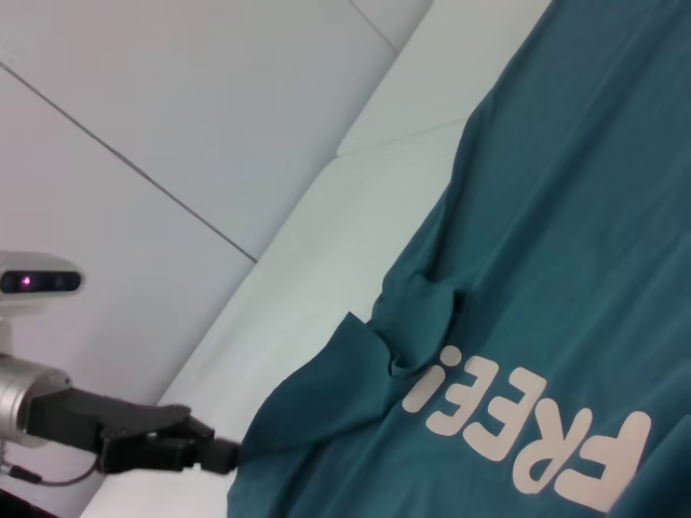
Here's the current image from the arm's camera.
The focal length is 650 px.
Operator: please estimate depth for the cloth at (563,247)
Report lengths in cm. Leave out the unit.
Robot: 41.0
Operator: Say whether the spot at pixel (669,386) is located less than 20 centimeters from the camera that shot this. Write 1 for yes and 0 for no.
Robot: 0
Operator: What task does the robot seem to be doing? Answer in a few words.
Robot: Handling or folding a shirt
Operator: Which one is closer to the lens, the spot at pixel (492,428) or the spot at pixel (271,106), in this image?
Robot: spot at pixel (492,428)
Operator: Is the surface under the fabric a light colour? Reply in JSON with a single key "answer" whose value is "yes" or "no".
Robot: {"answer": "yes"}
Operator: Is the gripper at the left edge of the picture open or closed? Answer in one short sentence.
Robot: The gripper appears to be closed.
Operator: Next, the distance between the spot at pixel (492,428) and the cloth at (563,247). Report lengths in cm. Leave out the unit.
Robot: 12.4
